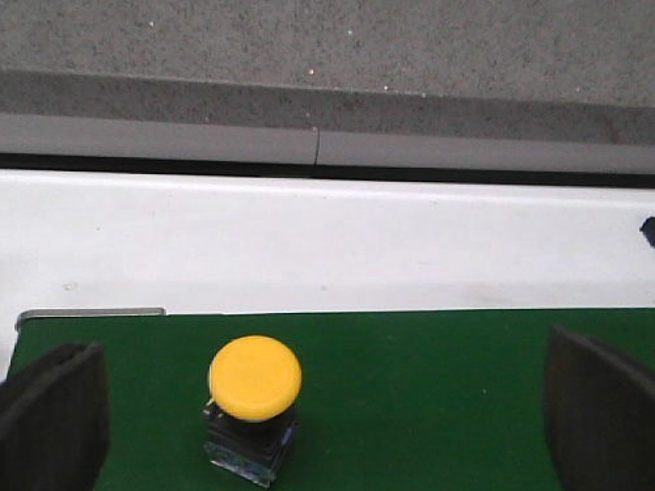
quick q: the green belt @ (x=429, y=444) farther from cam than the spot at pixel (x=524, y=321)? Answer yes or no.
Answer: no
Straight-line distance, the green belt @ (x=429, y=444) to the spot at pixel (x=194, y=240), in inches? Tell me briefly.
Answer: Just about 9.7 inches.
The spot at pixel (x=198, y=233) is how far from the camera, in inches? Tell me briefly.
Answer: Close to 19.6 inches.
